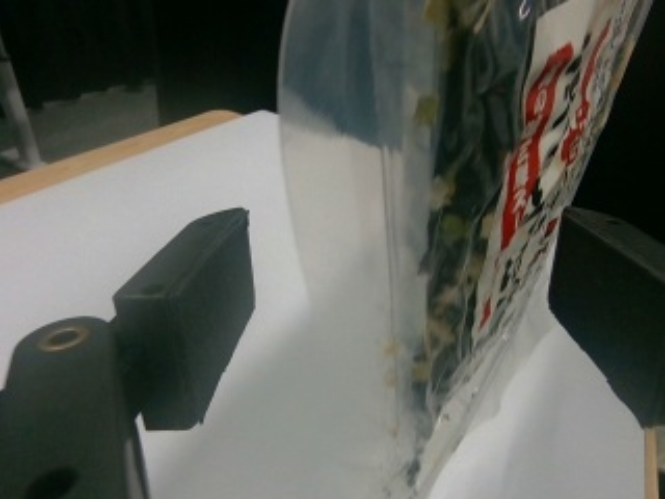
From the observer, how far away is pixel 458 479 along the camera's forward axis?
0.233 metres

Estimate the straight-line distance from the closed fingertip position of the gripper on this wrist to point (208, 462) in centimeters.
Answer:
17.7

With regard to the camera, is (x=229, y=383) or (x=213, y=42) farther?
(x=213, y=42)

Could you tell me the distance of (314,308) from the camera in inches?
13.07

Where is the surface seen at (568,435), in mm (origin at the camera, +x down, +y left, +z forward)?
(112, -142, 259)

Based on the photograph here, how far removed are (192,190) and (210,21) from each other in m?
1.055

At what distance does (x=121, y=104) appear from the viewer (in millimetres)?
2232

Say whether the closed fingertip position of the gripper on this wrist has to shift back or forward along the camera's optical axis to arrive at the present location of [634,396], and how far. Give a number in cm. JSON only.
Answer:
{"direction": "back", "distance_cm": 3.1}

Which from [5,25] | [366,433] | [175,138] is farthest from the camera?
[5,25]

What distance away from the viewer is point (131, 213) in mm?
410

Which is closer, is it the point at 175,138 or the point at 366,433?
the point at 366,433

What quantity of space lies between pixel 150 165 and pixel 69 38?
1.951 metres

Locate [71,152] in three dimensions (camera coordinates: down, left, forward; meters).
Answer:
(-0.360, 0.965, 1.756)

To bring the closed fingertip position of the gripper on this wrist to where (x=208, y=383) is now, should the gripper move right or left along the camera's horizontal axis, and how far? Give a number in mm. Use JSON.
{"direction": "left", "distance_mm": 44}

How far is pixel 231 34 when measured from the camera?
131.5 cm

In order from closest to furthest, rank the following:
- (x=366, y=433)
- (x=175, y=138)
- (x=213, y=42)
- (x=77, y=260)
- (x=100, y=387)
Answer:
(x=100, y=387)
(x=366, y=433)
(x=77, y=260)
(x=175, y=138)
(x=213, y=42)

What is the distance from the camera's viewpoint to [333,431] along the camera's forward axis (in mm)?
250

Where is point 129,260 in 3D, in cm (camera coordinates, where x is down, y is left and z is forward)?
(0.9, 15.3, 35.6)

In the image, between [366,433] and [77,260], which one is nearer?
[366,433]

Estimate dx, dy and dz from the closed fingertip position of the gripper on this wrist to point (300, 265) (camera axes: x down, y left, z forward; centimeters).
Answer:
(0.6, 4.6, 26.2)

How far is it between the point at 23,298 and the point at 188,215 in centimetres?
14.3

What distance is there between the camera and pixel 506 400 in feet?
0.910

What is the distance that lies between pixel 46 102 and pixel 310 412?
228.1 centimetres

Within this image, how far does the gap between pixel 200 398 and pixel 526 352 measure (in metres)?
0.288

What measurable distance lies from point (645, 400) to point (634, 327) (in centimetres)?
1.3

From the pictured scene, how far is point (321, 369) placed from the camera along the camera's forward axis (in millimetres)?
287

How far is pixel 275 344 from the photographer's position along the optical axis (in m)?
0.301
